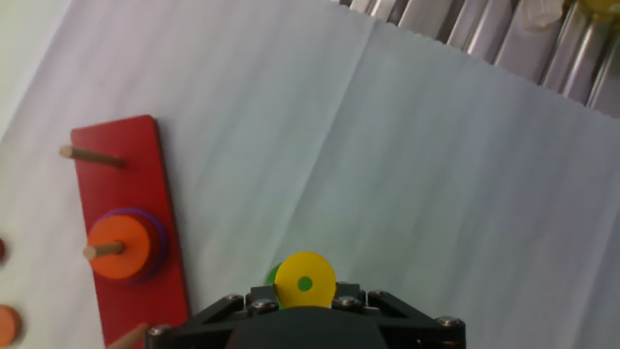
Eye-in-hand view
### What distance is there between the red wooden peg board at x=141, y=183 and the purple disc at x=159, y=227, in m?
0.035 m.

